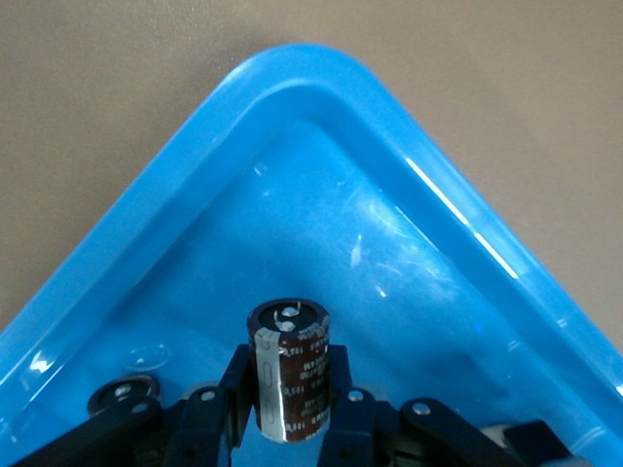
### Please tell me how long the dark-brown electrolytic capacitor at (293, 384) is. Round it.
I'd say 0.05 meters.

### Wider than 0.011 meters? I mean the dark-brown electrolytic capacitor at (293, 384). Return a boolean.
true

